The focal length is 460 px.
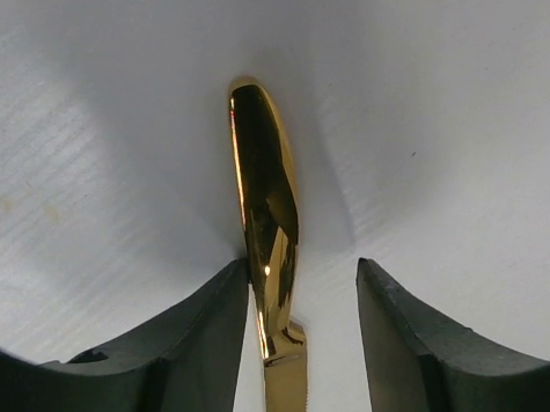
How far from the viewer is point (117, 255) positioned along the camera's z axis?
134 mm

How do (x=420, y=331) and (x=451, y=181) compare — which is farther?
(x=451, y=181)

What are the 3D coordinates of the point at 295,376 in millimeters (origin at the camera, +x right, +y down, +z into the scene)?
(8, 68, 178)

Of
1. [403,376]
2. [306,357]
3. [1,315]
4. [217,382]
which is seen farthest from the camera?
[306,357]

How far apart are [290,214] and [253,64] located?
44mm

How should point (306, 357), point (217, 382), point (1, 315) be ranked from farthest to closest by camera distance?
point (306, 357), point (1, 315), point (217, 382)

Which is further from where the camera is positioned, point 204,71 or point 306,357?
point 306,357

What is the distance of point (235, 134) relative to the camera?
0.12m

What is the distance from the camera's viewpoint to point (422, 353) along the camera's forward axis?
0.07 m

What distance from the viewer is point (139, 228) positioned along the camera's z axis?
0.13m

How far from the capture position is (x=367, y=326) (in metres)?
0.13

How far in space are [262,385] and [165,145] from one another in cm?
11.4

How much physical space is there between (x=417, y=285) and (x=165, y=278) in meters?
0.09

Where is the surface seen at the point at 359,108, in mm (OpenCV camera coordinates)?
(23, -27, 124)

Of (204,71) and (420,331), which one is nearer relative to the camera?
(420,331)

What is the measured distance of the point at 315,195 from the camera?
5.39 inches

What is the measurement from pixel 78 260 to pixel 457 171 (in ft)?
0.39

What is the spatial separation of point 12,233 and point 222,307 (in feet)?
0.20

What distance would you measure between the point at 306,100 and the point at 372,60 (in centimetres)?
2.0

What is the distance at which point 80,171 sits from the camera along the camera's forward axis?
11.8cm

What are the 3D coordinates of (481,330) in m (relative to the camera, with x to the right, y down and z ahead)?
(0.094, 0.057, 0.199)

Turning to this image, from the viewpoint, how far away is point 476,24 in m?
0.12

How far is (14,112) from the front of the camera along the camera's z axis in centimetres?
10.6
